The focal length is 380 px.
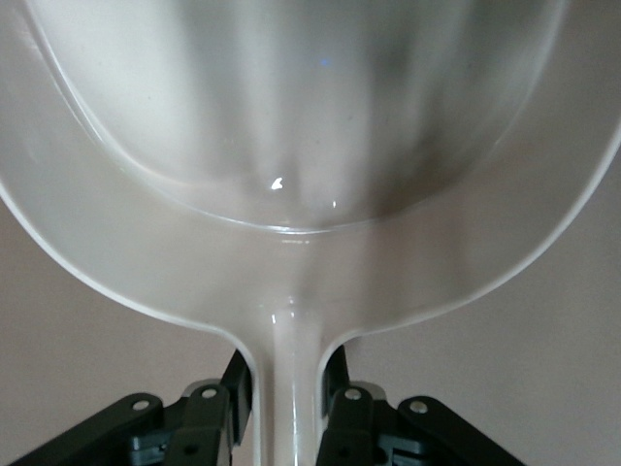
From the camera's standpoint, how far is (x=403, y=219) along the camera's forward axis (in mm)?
186

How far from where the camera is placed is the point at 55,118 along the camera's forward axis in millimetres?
155

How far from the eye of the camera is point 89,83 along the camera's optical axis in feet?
0.537

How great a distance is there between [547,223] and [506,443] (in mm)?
193

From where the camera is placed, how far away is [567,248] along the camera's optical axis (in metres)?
0.189

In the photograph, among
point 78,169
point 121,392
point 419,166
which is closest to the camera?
point 78,169

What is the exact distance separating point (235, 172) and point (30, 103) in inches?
3.34

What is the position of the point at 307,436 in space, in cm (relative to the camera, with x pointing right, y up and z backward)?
(-0.3, -7.9, -14.9)

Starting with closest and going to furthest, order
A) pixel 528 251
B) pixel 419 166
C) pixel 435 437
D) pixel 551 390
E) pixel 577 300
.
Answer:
pixel 435 437 → pixel 528 251 → pixel 419 166 → pixel 577 300 → pixel 551 390

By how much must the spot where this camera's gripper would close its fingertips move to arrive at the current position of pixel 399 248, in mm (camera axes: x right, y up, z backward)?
(50, 57, -10)

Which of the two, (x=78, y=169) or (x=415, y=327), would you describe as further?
(x=415, y=327)

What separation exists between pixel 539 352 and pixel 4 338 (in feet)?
1.073

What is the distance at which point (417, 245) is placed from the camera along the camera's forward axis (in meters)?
0.169

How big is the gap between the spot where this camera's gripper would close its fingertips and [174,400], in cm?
12.9

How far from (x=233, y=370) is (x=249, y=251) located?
0.063 metres

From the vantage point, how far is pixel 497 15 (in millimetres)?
149

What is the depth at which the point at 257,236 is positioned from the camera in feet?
0.631

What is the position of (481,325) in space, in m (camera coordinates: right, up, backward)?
(0.095, -0.050, -0.212)

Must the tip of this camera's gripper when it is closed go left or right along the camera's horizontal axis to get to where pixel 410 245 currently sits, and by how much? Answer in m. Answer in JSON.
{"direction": "right", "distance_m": 0.055}

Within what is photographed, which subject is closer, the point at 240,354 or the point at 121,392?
the point at 240,354

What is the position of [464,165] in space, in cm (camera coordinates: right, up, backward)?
(7.0, 3.4, -17.5)

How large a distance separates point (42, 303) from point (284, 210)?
6.25 inches

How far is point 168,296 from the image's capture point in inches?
5.90

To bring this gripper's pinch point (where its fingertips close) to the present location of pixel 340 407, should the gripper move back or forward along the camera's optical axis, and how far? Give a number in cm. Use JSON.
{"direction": "back", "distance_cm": 5.3}

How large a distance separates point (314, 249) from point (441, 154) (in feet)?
0.249

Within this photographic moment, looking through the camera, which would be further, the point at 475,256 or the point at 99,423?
the point at 475,256

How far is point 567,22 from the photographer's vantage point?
0.140 m
